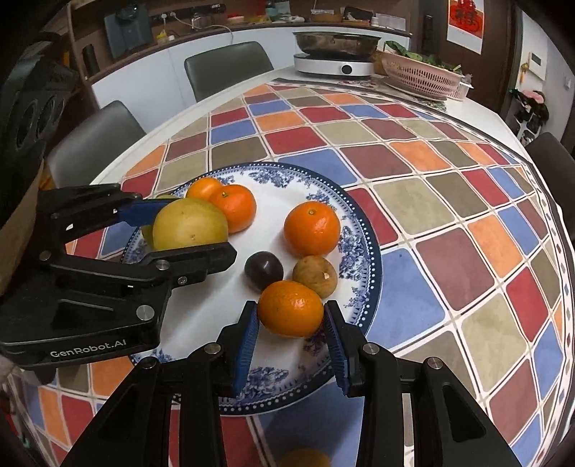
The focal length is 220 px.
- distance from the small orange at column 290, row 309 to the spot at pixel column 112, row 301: 0.081 meters
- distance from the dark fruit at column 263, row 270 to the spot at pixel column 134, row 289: 0.079 meters
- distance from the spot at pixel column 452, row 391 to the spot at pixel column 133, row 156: 0.491 meters
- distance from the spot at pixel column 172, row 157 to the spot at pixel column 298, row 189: 0.219 meters
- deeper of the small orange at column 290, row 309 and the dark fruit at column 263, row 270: the dark fruit
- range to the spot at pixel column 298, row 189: 0.194 meters
